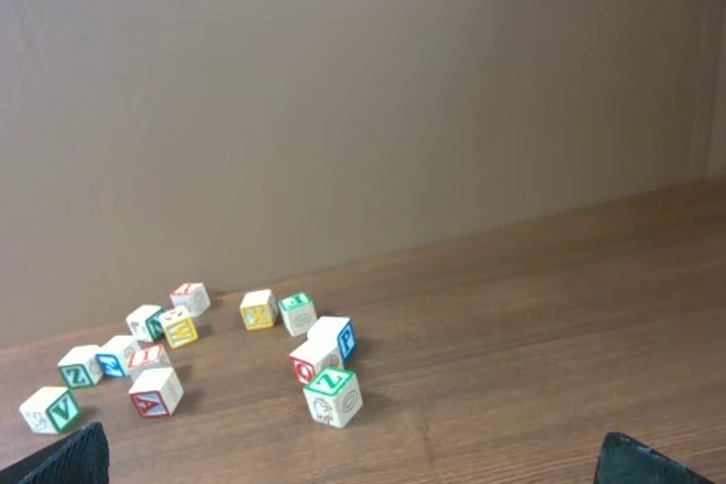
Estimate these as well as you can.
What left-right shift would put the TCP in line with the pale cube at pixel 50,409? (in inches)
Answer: 10.5 to the left
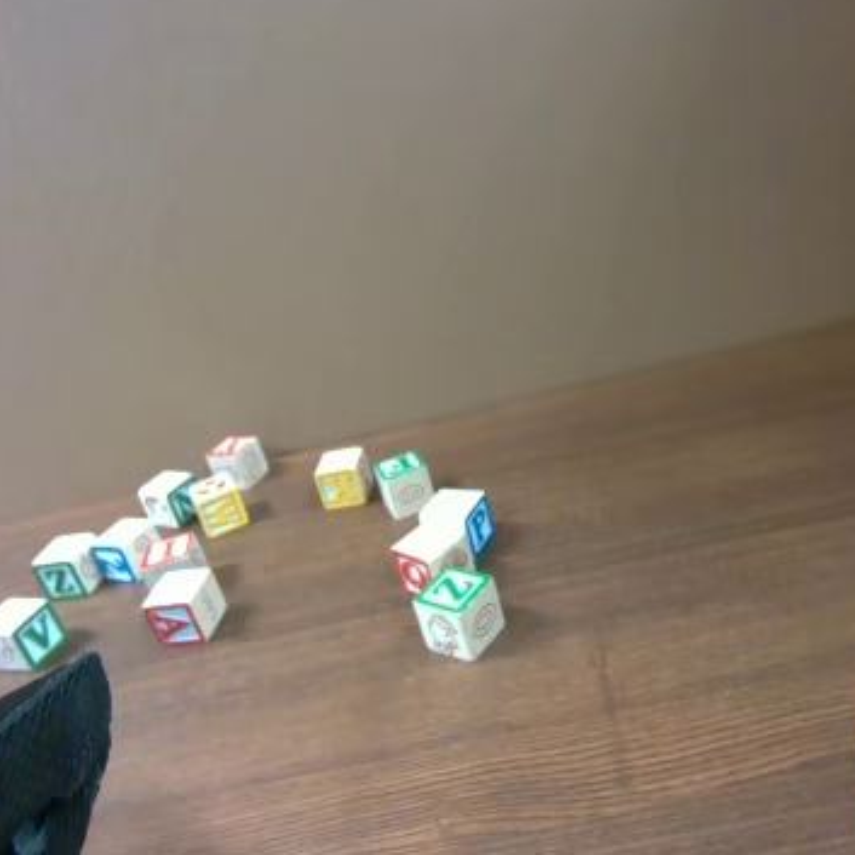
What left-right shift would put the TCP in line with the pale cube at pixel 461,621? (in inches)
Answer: 0.6 to the left
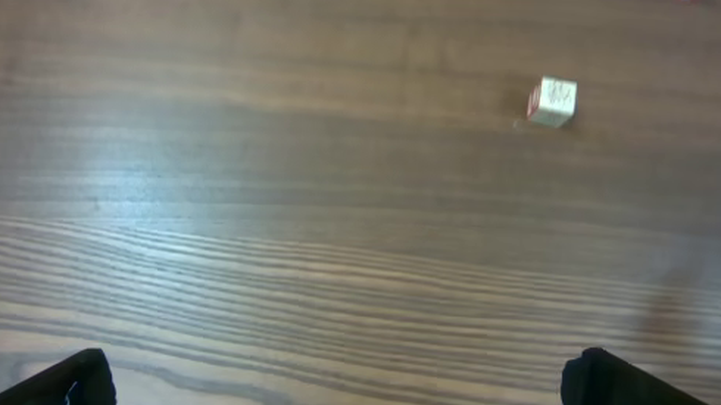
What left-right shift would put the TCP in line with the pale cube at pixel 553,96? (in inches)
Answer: 6.9 to the right
